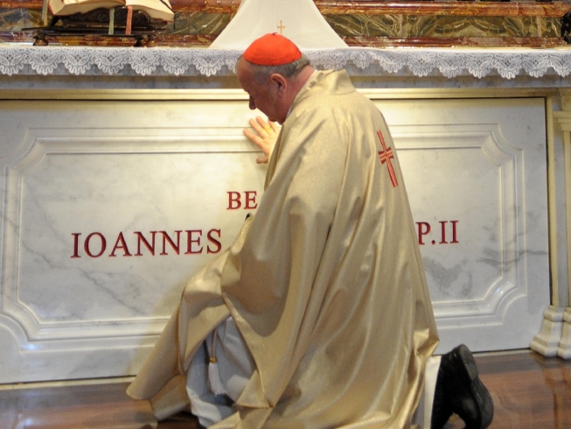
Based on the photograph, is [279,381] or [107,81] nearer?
[279,381]

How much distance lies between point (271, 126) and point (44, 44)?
994 millimetres

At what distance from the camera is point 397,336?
3.01 m

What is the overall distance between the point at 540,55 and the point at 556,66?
0.08 meters

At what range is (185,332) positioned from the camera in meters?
3.21

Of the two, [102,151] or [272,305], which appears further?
[102,151]

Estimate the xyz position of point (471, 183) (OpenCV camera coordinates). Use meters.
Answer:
(0.83, -0.14, 4.28)

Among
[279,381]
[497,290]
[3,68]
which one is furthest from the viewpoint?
[497,290]

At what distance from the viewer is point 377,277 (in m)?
2.99

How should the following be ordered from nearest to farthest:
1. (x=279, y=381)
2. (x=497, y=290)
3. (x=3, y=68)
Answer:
1. (x=279, y=381)
2. (x=3, y=68)
3. (x=497, y=290)

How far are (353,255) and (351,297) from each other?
131 millimetres

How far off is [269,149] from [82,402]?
121 centimetres

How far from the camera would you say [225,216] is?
408 cm

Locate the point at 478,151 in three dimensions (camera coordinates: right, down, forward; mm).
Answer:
(863, -279, 4300)

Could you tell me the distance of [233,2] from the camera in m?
4.56

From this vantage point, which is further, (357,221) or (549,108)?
(549,108)

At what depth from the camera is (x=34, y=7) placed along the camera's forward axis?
4.44m

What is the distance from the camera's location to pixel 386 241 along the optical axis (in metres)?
3.02

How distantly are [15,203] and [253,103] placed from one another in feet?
3.81

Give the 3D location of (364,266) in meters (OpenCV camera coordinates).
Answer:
(0.24, 0.16, 2.99)

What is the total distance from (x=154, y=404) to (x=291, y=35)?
1.62m

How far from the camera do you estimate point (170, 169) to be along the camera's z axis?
4020 mm

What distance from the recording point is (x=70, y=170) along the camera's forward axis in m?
3.94
